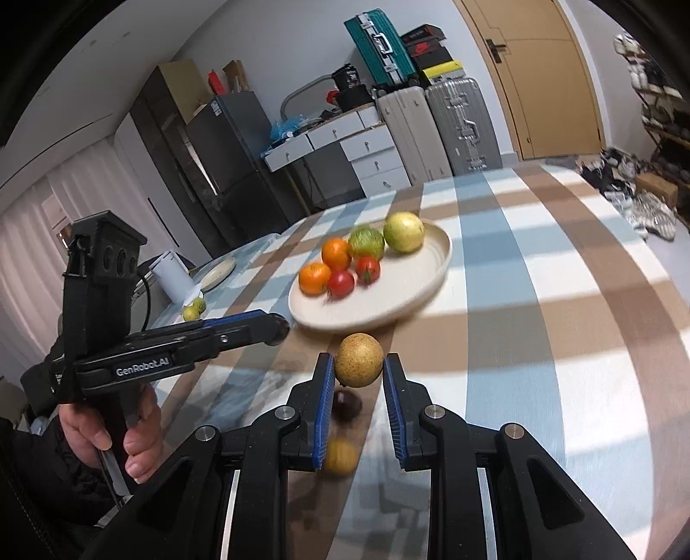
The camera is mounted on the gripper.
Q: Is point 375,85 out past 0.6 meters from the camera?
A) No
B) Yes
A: B)
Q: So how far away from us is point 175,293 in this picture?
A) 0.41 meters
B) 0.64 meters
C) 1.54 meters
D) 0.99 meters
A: D)
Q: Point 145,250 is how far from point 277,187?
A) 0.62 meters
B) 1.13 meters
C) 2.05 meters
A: C)
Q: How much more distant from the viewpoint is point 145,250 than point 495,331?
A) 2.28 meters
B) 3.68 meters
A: A)
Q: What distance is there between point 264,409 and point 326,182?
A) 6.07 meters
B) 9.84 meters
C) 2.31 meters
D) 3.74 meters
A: C)
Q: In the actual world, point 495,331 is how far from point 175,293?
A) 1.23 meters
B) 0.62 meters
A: A)
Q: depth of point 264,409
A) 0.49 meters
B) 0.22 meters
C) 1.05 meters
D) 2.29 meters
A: B)
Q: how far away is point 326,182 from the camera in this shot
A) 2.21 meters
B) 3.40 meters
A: A)
